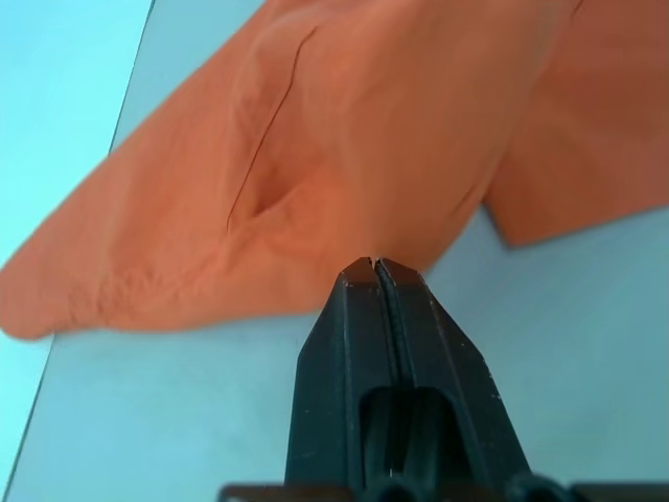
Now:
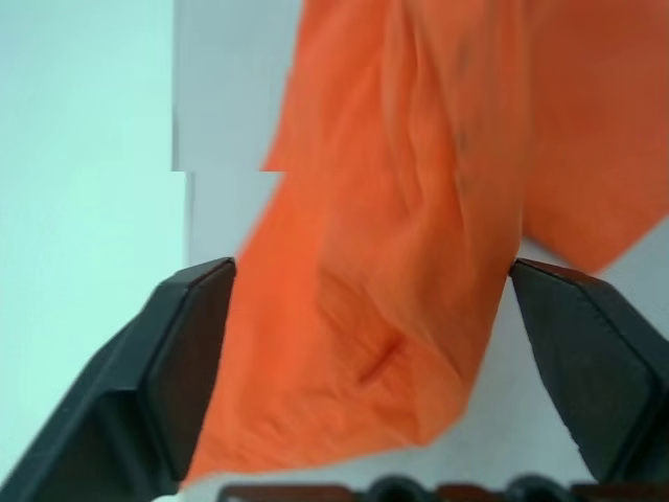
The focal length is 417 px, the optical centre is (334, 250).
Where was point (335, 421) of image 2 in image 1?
[254, 267]
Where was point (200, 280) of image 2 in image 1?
on the gripper
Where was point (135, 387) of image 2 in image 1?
on the gripper
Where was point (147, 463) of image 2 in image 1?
on the gripper
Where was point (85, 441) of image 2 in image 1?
on the gripper
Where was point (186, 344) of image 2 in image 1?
on the gripper
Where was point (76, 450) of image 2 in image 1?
on the gripper
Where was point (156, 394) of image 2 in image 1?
on the gripper
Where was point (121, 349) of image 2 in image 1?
on the gripper
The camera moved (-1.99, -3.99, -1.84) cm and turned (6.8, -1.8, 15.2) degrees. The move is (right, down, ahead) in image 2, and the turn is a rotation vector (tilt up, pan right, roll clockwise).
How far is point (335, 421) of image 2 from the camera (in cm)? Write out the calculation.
Same point in image 1: (254, 267)
Lens distortion: small
With the camera's turn undone = (254, 267) rotated by (-6.8, 1.8, -15.2) degrees = (280, 335)
Disparity in y = 335 - 421 = -86 px
Pixels from centre = 335 - 250 = 85 px
Depth = (focal length * move down - pixels from centre * move ahead) / disparity = (417 * (-3.99) - 85 * (-1.84)) / (-86) = (-1663.83 - (-156.4)) / (-86) = -1507.43 / (-86) = 17.5 cm
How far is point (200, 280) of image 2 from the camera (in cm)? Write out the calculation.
Same point in image 1: it moves with the camera, so can't triangulate
Estimated depth ~ 8.1 cm
